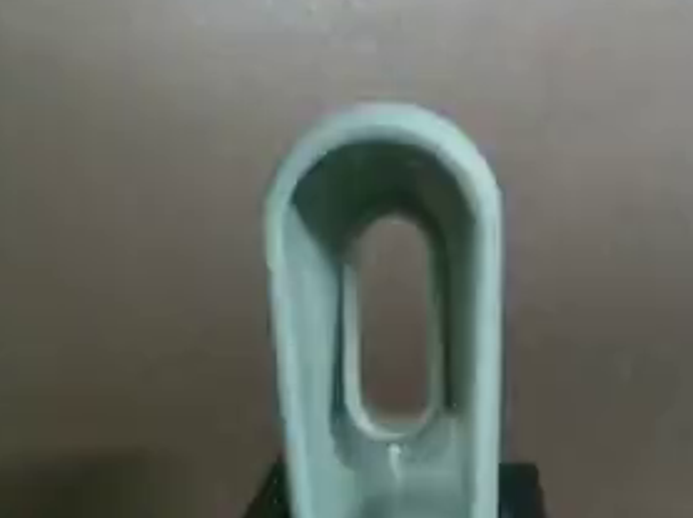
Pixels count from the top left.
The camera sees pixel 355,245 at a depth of 154 millimeters.
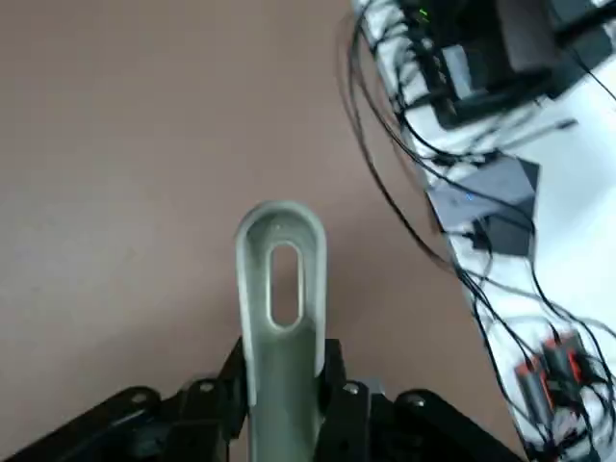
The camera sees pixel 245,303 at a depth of 126 millimeters.
